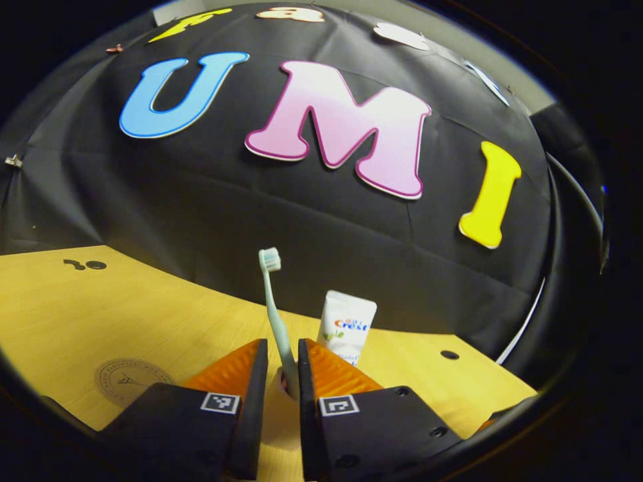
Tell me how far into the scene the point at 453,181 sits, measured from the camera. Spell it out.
thirty-nine centimetres
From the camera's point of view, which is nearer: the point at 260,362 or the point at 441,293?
the point at 260,362
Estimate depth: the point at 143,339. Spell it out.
eighteen centimetres
